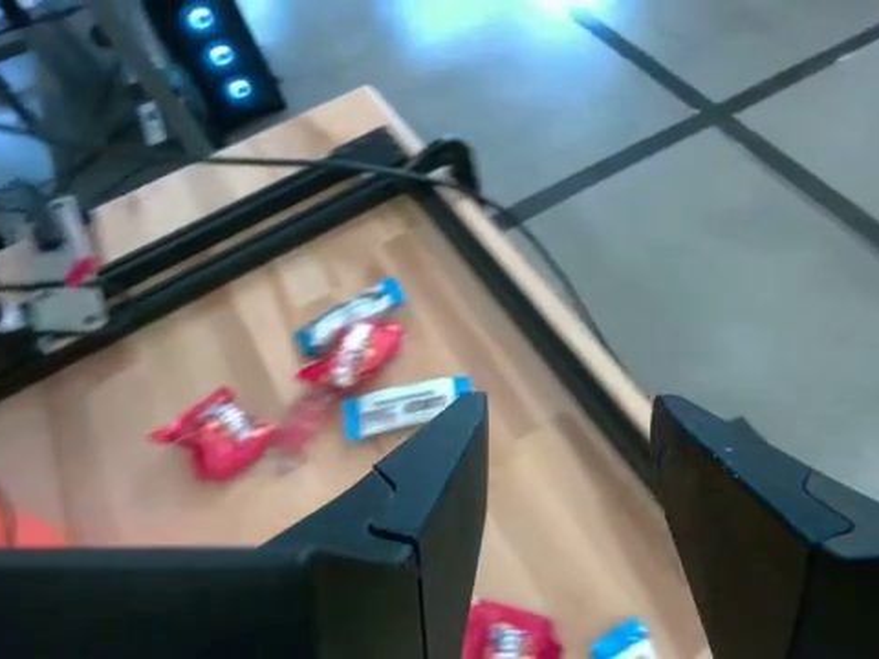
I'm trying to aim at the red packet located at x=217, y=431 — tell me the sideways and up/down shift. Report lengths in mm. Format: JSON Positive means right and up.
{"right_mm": -234, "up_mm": -163}
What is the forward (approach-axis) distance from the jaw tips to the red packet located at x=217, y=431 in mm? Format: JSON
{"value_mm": 273}
